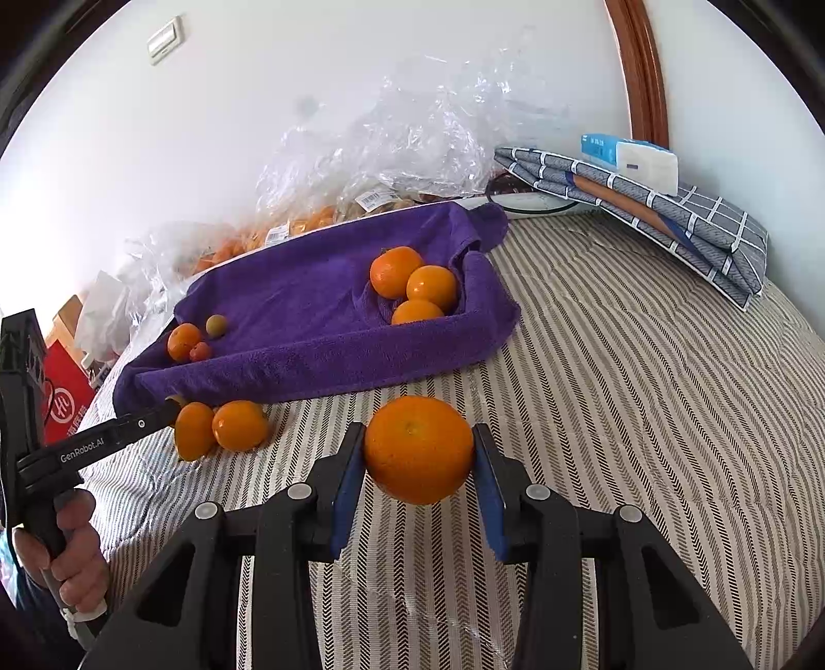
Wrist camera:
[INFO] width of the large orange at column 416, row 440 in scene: 37 millimeters
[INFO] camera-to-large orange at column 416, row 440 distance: 100 millimeters
